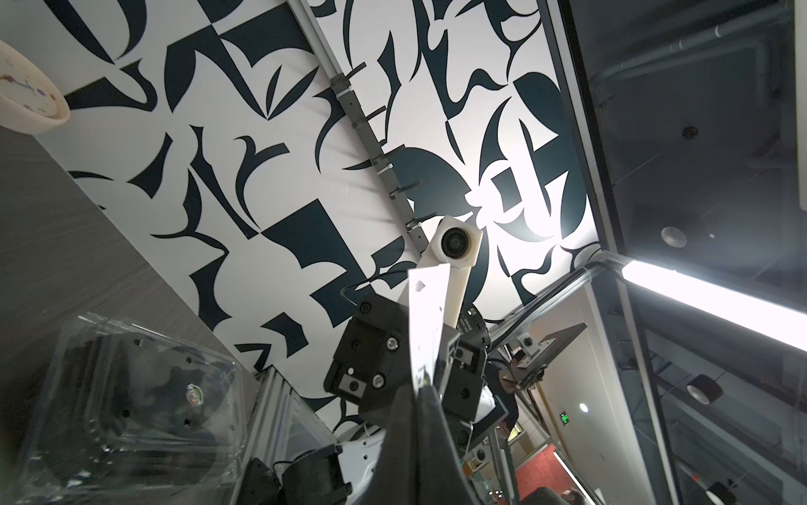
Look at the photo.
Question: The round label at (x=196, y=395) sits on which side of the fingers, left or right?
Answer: Left.

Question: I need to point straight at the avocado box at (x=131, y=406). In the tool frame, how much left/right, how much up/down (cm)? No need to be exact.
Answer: 26 centimetres left, then 16 centimetres down.

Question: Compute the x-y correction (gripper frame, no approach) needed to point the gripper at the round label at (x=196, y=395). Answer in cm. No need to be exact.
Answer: 25 centimetres left, then 21 centimetres down.

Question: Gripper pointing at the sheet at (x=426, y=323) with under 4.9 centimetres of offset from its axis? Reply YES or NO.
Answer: YES.

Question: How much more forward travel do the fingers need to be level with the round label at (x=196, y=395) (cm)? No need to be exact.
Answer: 16 centimetres.

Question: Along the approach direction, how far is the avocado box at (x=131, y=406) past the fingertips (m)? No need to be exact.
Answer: 0.11 metres.

